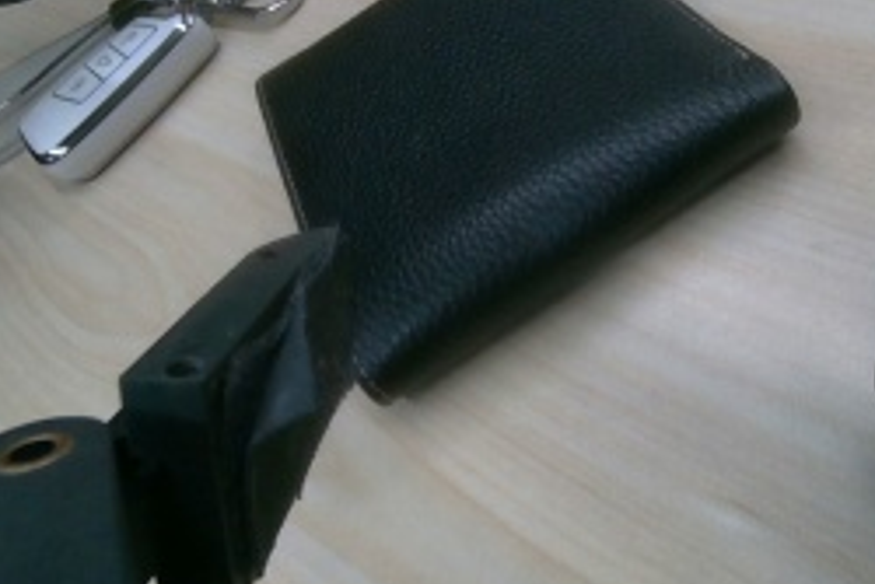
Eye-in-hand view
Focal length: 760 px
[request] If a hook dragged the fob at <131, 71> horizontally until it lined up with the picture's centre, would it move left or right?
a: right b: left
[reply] a
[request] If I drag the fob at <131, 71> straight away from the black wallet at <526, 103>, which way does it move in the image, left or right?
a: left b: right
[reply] a
